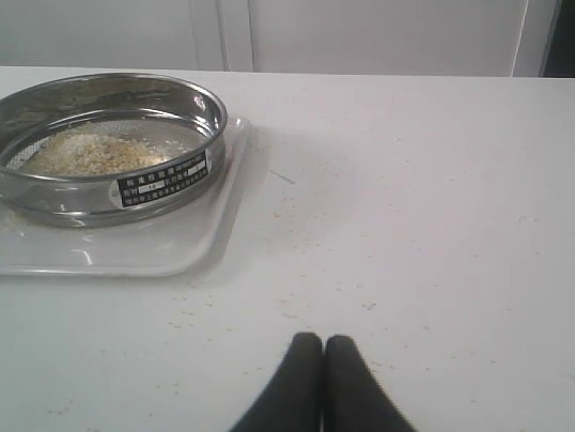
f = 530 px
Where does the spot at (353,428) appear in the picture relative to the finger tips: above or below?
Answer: below
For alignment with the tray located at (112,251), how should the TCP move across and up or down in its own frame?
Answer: left by 16 centimeters, down by 8 centimeters
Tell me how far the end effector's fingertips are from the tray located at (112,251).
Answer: 33 centimeters
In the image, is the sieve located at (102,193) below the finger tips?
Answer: no
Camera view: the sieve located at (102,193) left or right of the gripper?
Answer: left
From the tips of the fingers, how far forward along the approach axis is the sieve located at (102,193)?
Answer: 28 centimeters
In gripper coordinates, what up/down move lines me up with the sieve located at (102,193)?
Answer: down by 4 centimeters
